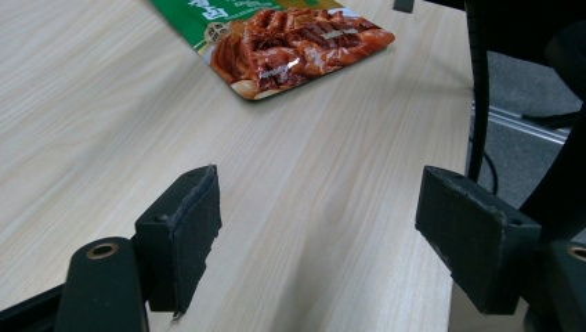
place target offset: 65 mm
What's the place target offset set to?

The place target offset is 65 mm.

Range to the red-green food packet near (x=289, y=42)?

25.3 cm

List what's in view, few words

food packet, wood-grain table, two black gripper fingers, grey floor

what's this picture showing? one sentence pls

It's a gripper camera view of a light wooden tabletop, with a green and red food packet near the top and grey floor visible past the table edge on the right.

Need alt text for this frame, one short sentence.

A food packet lies on a pale wood-grain table beyond two dark gripper fingers.

